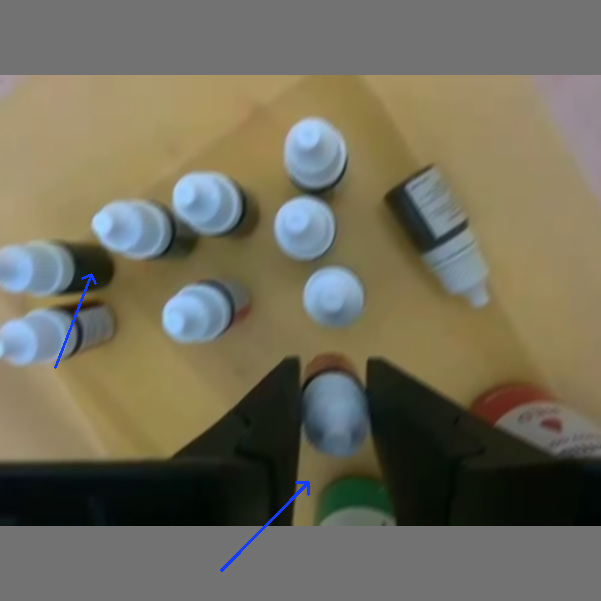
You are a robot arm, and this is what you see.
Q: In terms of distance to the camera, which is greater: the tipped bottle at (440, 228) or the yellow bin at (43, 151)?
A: yellow bin
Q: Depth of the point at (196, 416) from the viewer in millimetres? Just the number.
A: 165
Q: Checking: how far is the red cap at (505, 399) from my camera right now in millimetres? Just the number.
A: 141
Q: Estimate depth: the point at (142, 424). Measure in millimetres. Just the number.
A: 168
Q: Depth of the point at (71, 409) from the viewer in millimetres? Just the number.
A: 171
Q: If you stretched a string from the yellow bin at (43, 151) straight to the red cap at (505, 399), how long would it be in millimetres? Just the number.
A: 198
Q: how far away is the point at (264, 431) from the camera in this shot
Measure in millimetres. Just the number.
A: 66
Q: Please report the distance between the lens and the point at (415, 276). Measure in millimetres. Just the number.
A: 149
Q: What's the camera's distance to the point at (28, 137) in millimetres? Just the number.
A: 160
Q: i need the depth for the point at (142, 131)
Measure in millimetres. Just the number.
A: 154
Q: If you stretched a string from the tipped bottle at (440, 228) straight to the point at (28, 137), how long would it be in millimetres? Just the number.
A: 161
